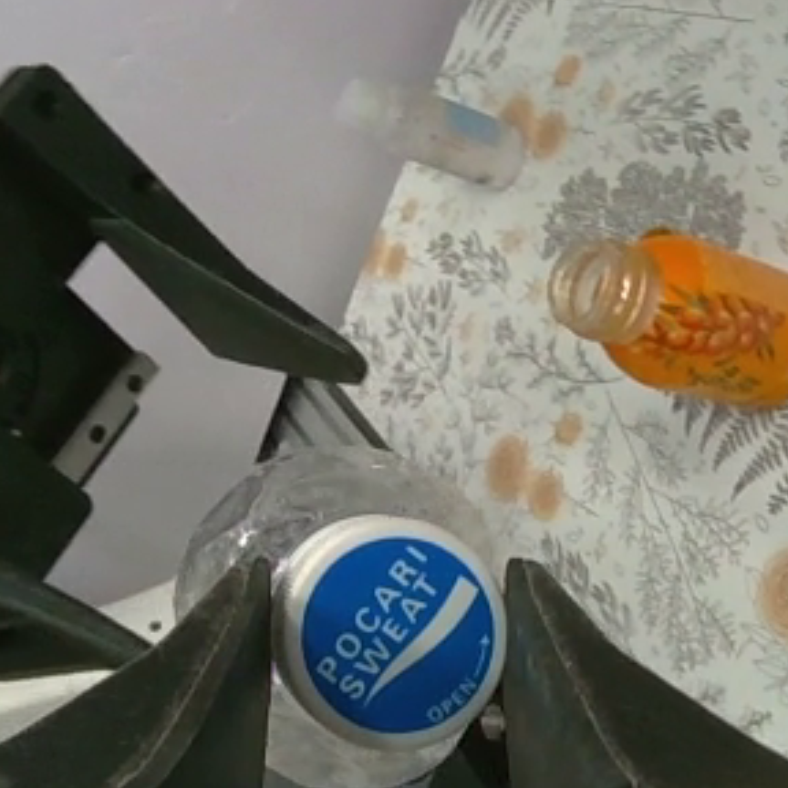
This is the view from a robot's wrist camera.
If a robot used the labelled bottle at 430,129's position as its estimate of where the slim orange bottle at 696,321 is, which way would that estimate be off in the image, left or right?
Left.

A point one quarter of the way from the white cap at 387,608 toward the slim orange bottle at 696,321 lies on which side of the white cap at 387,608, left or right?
Right.

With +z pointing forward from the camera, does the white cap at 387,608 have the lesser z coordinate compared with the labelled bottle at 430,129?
Yes.

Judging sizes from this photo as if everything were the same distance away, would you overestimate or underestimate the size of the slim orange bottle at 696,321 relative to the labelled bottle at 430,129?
Overestimate.

